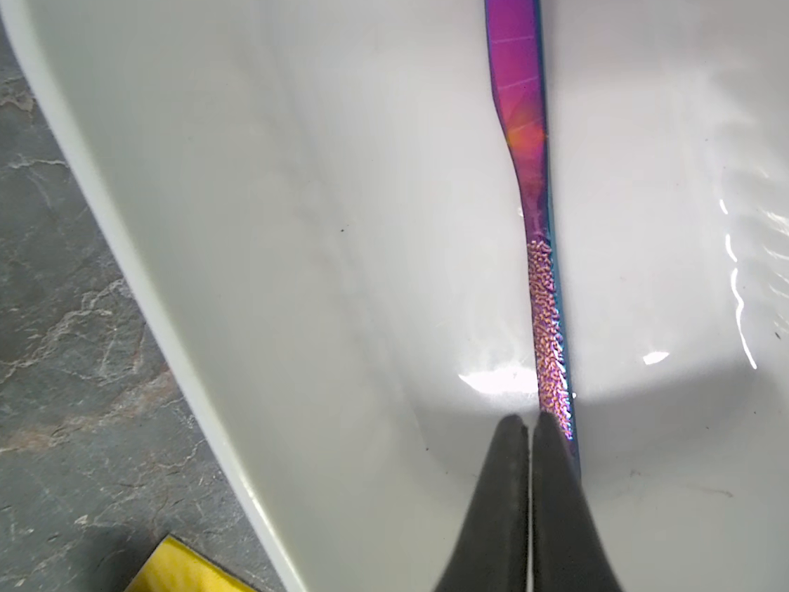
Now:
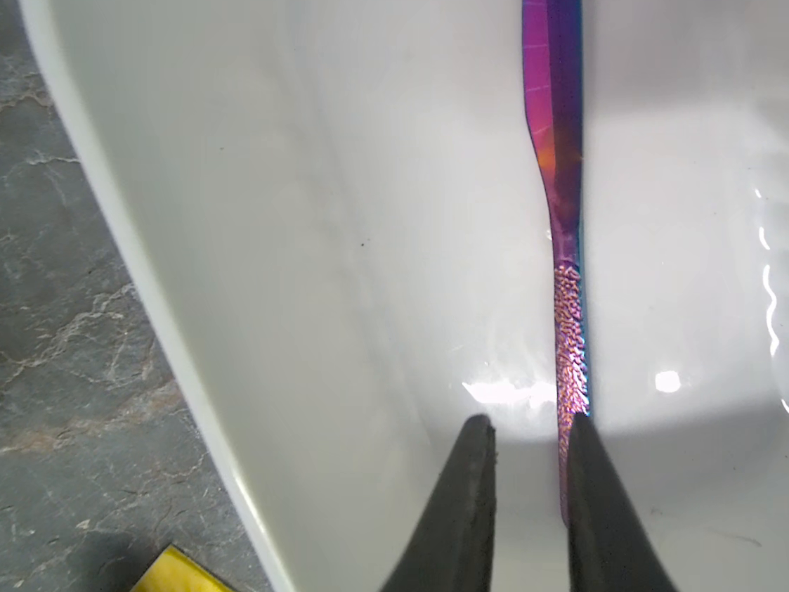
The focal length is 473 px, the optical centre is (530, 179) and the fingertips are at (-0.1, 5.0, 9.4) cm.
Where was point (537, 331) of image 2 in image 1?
[514, 305]
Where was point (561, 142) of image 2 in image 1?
[529, 122]
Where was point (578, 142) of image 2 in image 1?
[543, 120]
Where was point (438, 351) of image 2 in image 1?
[419, 329]
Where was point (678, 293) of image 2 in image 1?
[645, 261]
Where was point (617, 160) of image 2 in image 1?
[583, 136]
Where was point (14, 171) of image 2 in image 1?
out of view
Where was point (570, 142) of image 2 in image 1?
[536, 121]
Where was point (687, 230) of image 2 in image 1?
[651, 200]
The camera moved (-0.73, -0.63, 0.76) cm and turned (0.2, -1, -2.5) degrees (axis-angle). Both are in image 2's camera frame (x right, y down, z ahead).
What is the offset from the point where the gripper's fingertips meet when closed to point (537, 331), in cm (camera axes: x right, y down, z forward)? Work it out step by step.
Same point in image 1: (514, 305)
Lens distortion: small
Corrected for the turn = (514, 305) rotated by (-0.2, 1, 2.5) degrees = (517, 306)
Disparity in y = 306 - 331 = -25 px
Pixels from centre = 306 - 179 = 127 px
Depth = (focal length × move down - pixels from centre × move ahead) / disparity = (473 × (-0.63) - 127 × 0.76) / (-25) = (-297.99 - 96.52) / (-25) = -394.51 / (-25) = 15.8 cm
Right of the camera ≈ 0.2 cm
Down from the camera ≈ 4.8 cm
Offset = (right, down, depth) - fingertips = (0.2, 4.8, 15.8) - (-0.1, 5.0, 9.4) = (0.3, -0.2, 6.4) cm
Between the fingers? no
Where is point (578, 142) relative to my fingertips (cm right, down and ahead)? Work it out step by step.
Same point in image 1: (543, 120)
Lens distortion: small
Corrected for the turn = (543, 120) rotated by (-0.2, 1, 2.5) degrees = (554, 122)
Disparity in x = 554 - 578 = -24 px
Pixels from centre = 554 - 530 = 24 px
Depth = (focal length × move right - pixels from centre × move ahead) / disparity = (473 × (-0.73) - 24 × 0.76) / (-24) = (-345.29 - 18.24) / (-24) = -363.53 / (-24) = 15.1 cm
Right of the camera = (x - centre x) × depth / focal length = (578 - 530) × 15.1 / 473 = 1.5 cm
Down from the camera = (y - centre y) × depth / focal length = (142 - 179) × 15.1 / 473 = -1.2 cm
Offset = (right, down, depth) - fingertips = (1.5, -1.2, 15.1) - (-0.1, 5.0, 9.4) = (1.6, -6.2, 5.7) cm
Between the fingers? no
